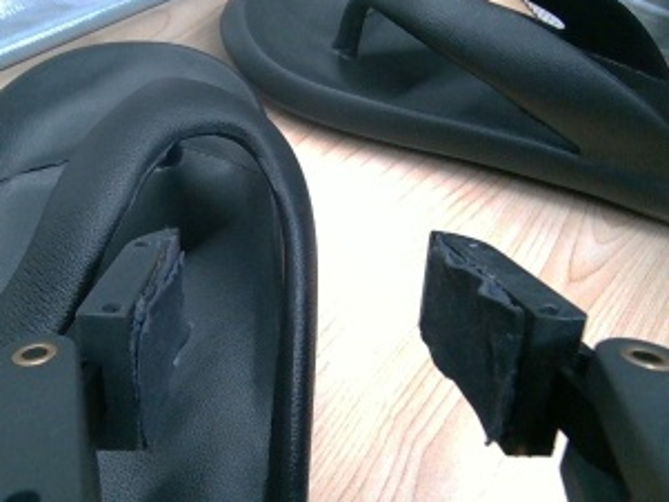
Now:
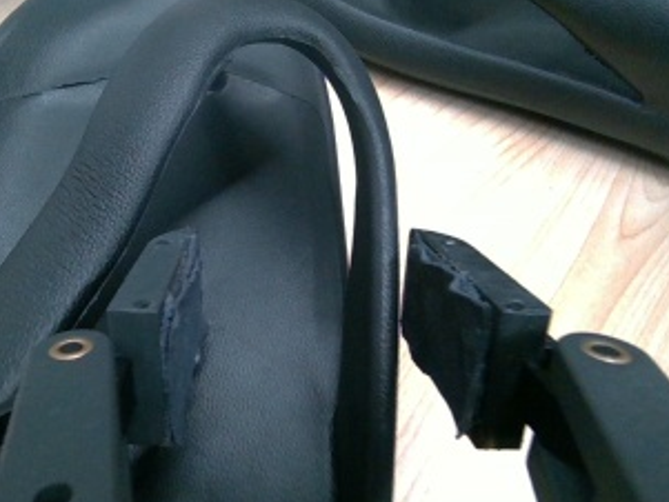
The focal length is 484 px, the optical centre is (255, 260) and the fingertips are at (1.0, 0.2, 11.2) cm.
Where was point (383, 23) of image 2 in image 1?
[332, 91]
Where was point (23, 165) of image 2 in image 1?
out of view
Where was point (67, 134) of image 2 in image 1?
[33, 215]
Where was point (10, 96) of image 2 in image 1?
out of view
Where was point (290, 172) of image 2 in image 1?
[238, 242]
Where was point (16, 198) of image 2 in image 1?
out of view
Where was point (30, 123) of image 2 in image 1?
out of view
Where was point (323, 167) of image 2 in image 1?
[268, 237]
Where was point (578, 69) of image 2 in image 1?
[518, 126]
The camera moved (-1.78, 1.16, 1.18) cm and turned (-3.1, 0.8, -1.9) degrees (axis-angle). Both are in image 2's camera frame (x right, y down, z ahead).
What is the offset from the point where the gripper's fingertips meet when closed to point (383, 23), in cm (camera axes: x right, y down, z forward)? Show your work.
Same point in image 1: (332, 91)
Lens distortion: small
Without the rotation = (332, 91) rotated by (3.1, -0.8, 1.9) degrees = (333, 64)
Parallax in x = 333 − 383 = -50 px
Pixels from centre = 333 − 255 = 78 px
Depth = (focal length × move right − pixels from centre × move ahead) / parallax = (484 × (-1.78) − 78 × 1.18) / (-50) = (-861.52 − 92.04) / (-50) = -953.56 / (-50) = 19.1 cm
Right of the camera = (x − centre x) × depth / focal length = (383 − 255) × 19.1 / 484 = 5.1 cm
Down from the camera = (y − centre y) × depth / focal length = (23 − 260) × 19.1 / 484 = -9.4 cm
Offset = (right, down, depth) − fingertips = (5.1, -9.4, 19.1) − (1.0, 0.2, 11.2) = (4.1, -9.6, 7.9) cm
Would closing now pinch that exact spot? no
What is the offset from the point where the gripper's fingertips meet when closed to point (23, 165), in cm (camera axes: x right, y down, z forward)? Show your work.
Same point in image 1: out of view, so can't triangulate
Depth ≈ 13.5 cm
Right of the camera = (x − centre x) × depth / focal length = (23 − 255) × 13.5 / 484 = -6.5 cm
Down from the camera = (y − centre y) × depth / focal length = (165 − 260) × 13.5 / 484 = -2.6 cm
Offset = (right, down, depth) − fingertips = (-6.5, -2.6, 13.5) − (1.0, 0.2, 11.2) = (-7.5, -2.8, 2.3) cm
Would closing now pinch that exact spot? no
